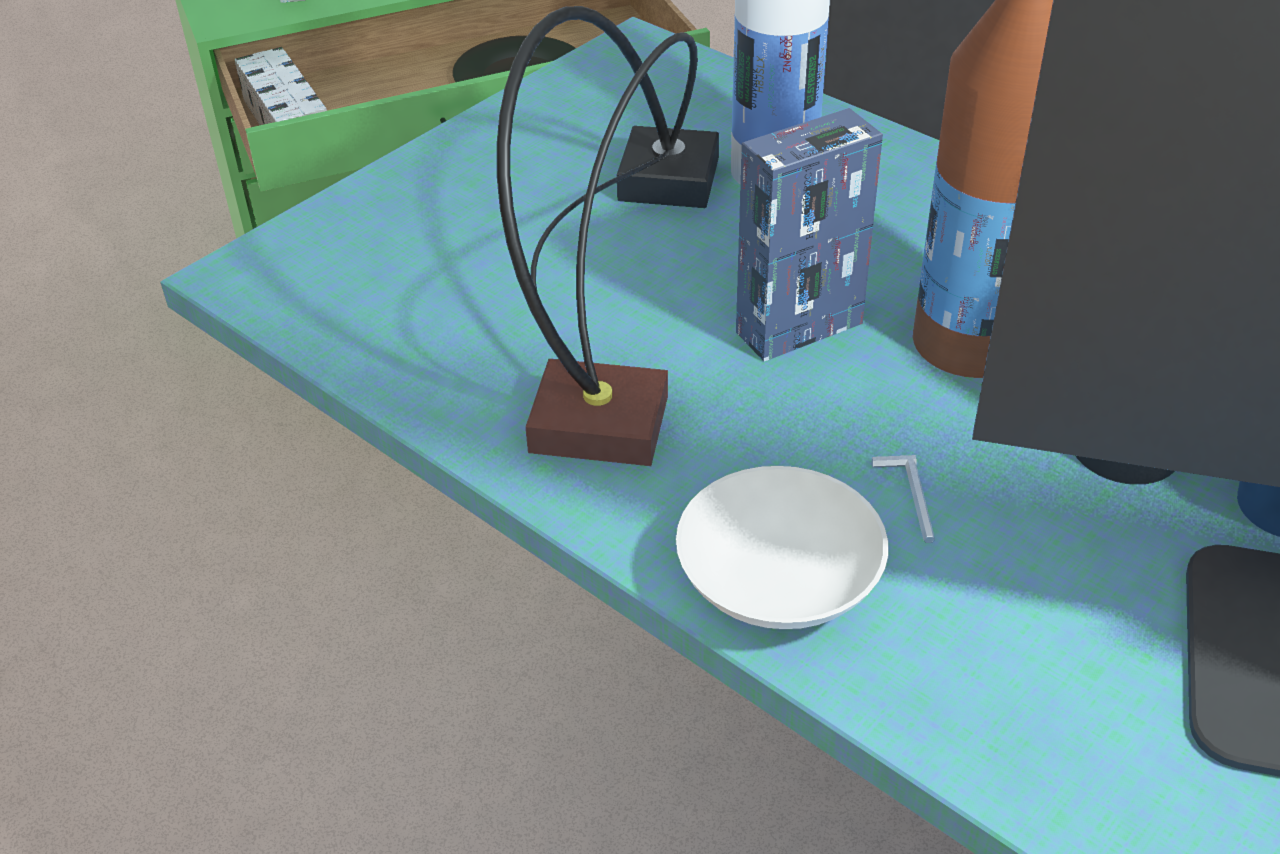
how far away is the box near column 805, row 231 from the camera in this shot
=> About 103 centimetres from the camera.
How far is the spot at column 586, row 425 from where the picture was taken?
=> 101 centimetres or so.
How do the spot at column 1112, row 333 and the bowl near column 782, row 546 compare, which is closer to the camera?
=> That would be the spot at column 1112, row 333.
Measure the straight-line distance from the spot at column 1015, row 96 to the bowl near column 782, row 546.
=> The distance is about 32 centimetres.
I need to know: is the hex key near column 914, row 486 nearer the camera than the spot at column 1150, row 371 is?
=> no
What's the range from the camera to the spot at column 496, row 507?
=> Estimated at 100 centimetres.
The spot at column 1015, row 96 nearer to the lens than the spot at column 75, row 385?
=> yes
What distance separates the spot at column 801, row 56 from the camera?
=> Maybe 117 centimetres.
